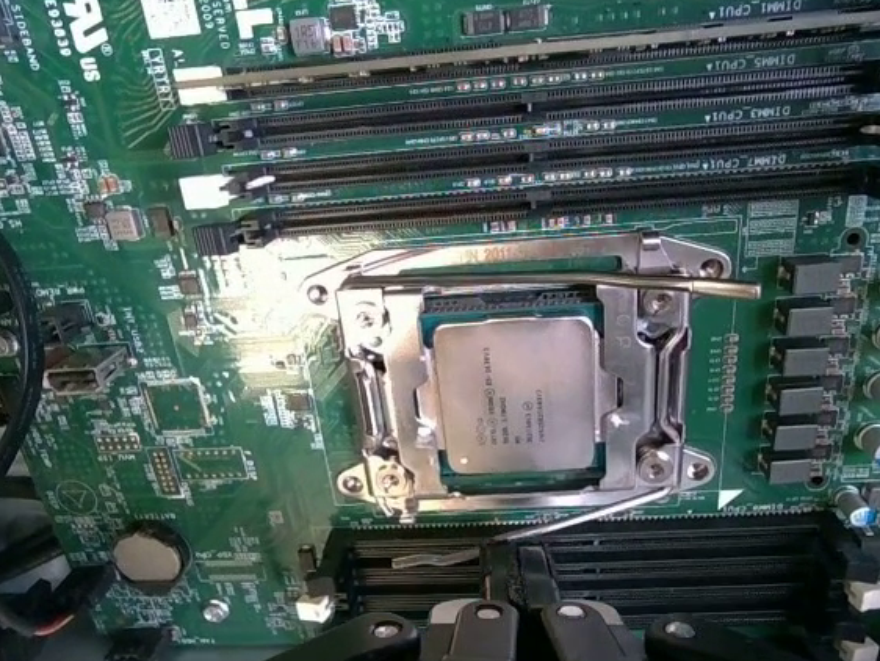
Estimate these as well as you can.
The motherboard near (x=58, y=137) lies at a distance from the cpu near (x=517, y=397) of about 12.5 cm.
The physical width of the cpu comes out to 4.0 cm.
